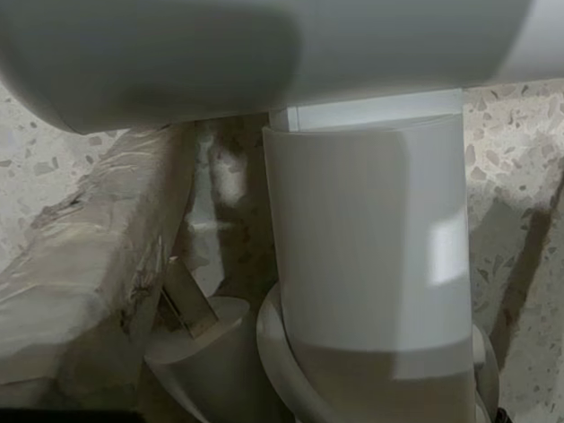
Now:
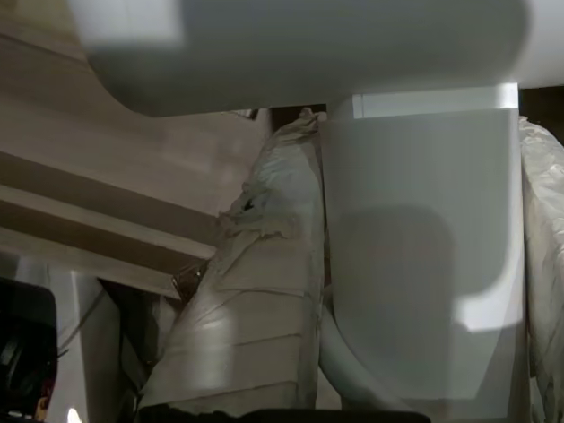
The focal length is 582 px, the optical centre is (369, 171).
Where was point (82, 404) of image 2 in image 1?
out of view
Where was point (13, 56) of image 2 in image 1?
out of view
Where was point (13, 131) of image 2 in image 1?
out of view
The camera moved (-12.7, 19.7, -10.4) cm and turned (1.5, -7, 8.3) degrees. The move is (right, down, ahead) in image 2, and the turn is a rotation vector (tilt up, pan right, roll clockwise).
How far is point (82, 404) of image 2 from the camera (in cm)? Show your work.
In image 1: out of view, so can't triangulate
Depth ≈ 81.2 cm
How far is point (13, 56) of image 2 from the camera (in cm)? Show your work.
In image 1: out of view, so can't triangulate
Depth ≈ 73.2 cm
